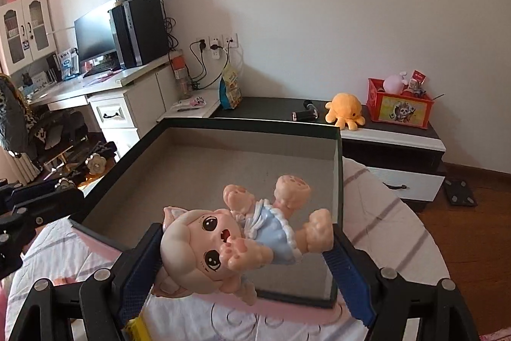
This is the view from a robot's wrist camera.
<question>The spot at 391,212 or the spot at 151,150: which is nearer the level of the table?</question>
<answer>spot at 391,212</answer>
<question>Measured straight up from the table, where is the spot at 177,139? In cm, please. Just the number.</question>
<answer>1.8</answer>
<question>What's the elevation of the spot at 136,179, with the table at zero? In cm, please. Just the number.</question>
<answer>1.6</answer>
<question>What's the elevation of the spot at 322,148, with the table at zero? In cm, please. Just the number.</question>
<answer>1.9</answer>
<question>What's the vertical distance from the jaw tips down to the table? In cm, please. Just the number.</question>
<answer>10.4</answer>
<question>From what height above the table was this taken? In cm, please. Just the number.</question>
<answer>21.3</answer>
